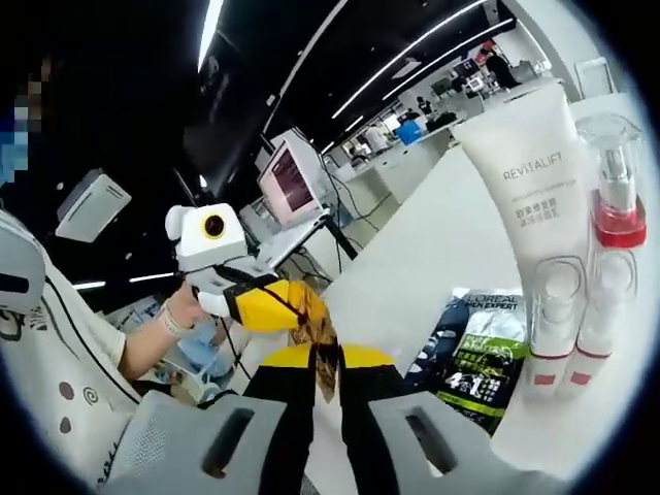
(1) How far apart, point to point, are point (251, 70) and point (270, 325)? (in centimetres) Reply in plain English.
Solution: About 54.1cm.
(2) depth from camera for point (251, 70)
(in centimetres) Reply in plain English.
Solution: Its depth is about 36.5cm.
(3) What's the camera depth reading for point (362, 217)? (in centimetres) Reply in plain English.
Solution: Maybe 369.8cm.
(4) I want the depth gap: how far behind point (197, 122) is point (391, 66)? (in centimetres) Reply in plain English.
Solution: I'd say 292.6cm.
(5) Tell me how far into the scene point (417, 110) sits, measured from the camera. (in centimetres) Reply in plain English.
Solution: That's 435.7cm.
